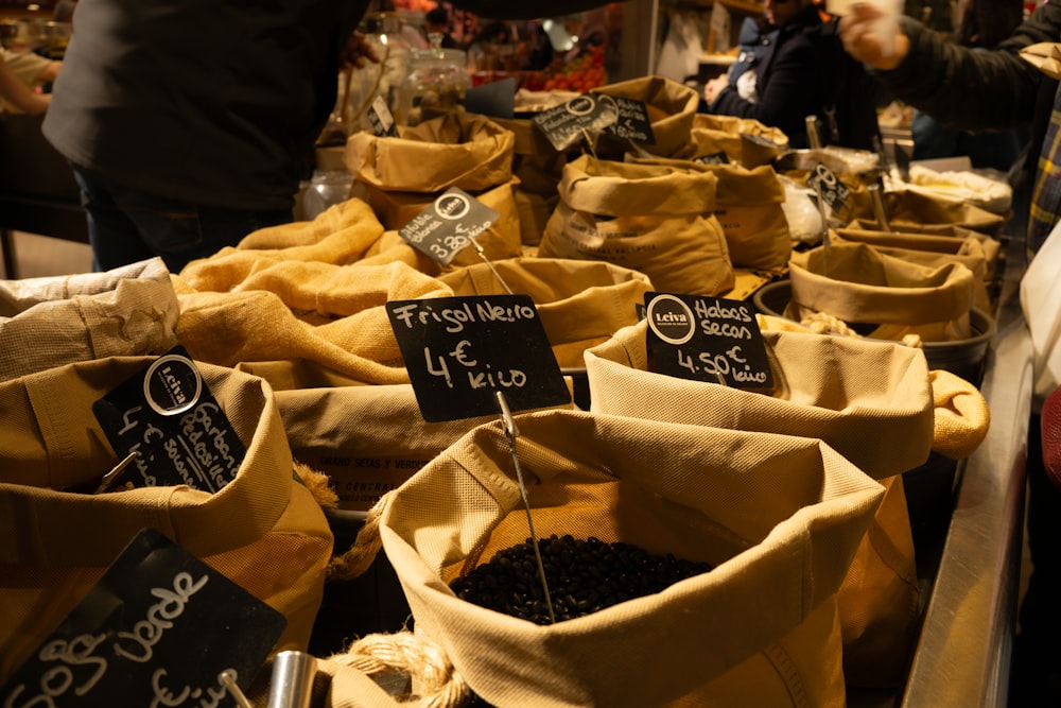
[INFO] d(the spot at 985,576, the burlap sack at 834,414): 293 mm.
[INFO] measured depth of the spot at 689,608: 880 mm.
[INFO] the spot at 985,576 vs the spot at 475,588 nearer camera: The spot at 475,588.
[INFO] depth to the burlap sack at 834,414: 1096 mm.
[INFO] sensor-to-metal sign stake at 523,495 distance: 1054 mm.
